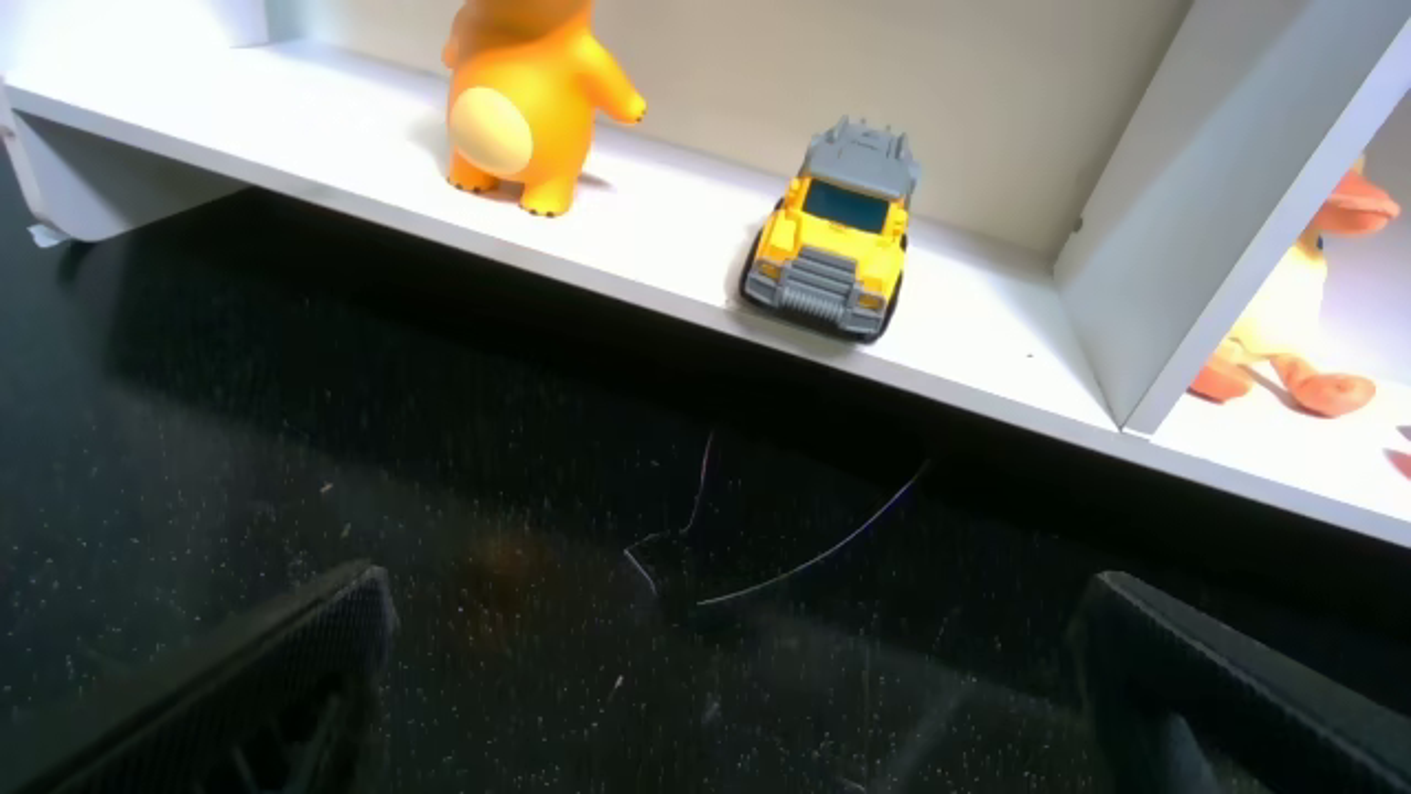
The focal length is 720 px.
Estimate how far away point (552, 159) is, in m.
0.32
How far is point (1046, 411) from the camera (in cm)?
29.0
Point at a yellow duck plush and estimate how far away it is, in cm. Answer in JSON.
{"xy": [1271, 338], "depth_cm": 32.3}
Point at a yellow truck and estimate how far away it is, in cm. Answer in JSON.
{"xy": [821, 276], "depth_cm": 26.5}
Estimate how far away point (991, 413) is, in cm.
29.9
